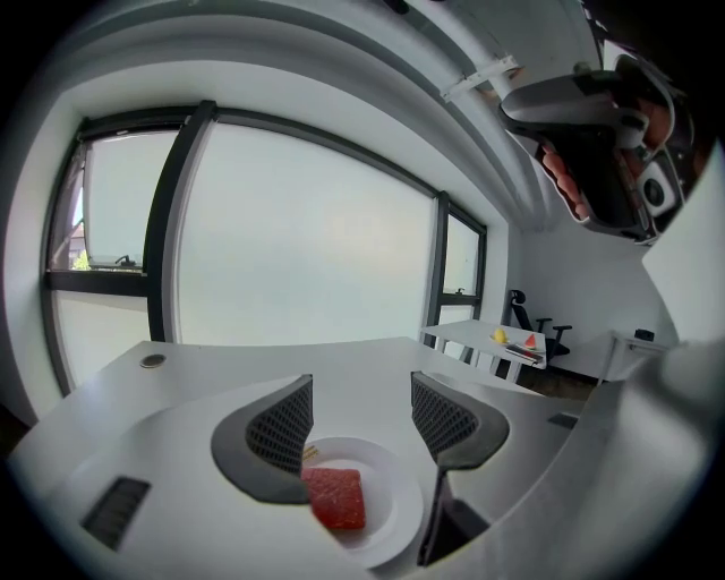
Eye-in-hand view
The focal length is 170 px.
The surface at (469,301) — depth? 5.2 feet
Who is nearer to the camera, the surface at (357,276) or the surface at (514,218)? The surface at (357,276)
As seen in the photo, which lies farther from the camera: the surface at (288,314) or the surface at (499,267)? The surface at (499,267)
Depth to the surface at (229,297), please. 2.1 feet
